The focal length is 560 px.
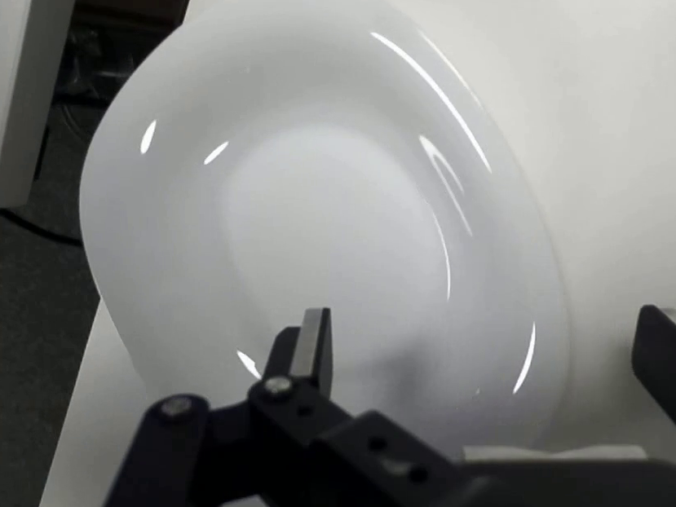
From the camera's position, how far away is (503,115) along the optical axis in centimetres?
20.9

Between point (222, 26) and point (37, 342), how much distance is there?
5.718ft

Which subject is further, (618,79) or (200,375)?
(200,375)

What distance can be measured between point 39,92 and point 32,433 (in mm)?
1849

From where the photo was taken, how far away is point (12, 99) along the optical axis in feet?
1.001

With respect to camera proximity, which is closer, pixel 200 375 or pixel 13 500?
pixel 200 375

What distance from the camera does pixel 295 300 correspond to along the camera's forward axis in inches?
10.85

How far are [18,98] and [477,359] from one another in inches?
10.65

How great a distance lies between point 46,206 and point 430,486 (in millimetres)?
1762

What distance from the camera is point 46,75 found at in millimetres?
311

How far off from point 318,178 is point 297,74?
0.046 metres

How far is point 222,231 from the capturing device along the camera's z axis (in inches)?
11.27

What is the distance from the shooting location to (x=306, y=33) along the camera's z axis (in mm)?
238

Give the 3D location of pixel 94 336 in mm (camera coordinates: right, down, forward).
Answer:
(-150, 51, 355)

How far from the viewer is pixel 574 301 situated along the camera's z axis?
21.3cm

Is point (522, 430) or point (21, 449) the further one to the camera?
point (21, 449)

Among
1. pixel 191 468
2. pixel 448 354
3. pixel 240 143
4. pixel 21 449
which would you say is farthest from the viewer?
pixel 21 449

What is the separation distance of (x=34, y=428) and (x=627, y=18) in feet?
6.744

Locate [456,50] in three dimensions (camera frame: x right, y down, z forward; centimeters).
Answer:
(4.5, -7.7, 21.2)

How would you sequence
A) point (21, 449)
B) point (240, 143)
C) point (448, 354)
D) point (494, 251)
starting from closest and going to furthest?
1. point (494, 251)
2. point (448, 354)
3. point (240, 143)
4. point (21, 449)

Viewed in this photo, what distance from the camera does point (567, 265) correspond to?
0.692 feet

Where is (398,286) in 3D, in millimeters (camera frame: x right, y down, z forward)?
(27, 15, 247)

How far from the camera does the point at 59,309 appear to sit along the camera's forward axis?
165.2 centimetres
